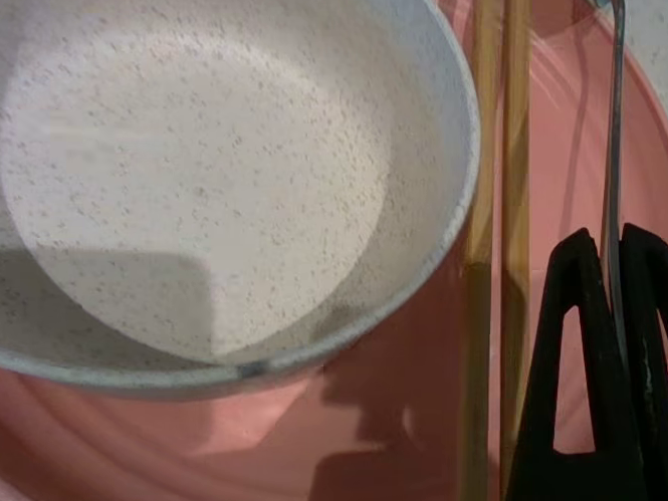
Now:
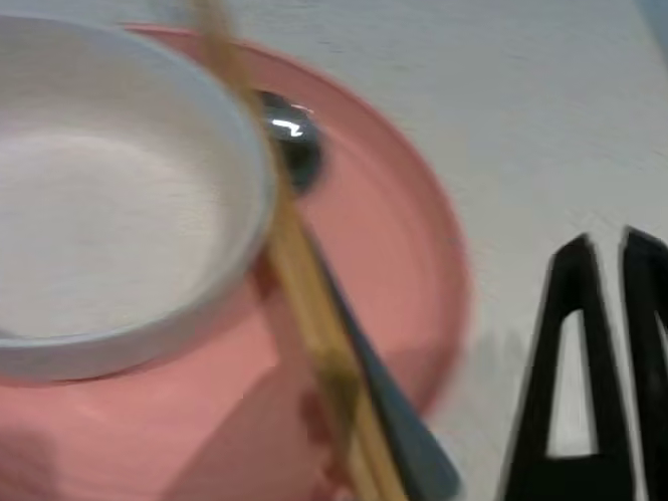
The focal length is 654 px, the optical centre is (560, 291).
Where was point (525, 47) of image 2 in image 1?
out of view
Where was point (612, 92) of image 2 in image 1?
out of view
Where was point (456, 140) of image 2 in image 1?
out of view
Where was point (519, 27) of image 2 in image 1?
out of view
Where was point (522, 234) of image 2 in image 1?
out of view
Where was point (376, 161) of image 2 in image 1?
[598, 109]
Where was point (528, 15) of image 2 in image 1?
out of view
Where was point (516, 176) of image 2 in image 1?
out of view
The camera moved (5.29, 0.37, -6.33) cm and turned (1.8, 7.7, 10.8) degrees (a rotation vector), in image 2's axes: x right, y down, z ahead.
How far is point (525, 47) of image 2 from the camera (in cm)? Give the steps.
In image 1: out of view, so can't triangulate
Depth ≈ 39.9 cm
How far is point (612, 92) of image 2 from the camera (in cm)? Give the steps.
In image 1: out of view, so can't triangulate
Depth ≈ 42.0 cm
